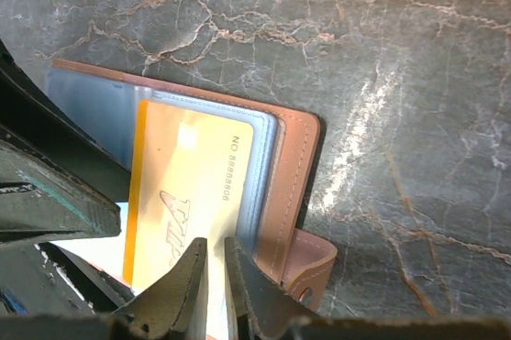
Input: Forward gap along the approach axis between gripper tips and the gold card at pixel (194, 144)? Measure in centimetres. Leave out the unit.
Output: 3.3
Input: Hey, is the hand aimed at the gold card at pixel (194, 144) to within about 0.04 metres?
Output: yes
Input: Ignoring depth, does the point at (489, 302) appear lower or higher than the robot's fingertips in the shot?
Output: lower
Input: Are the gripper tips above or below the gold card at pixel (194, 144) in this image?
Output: below
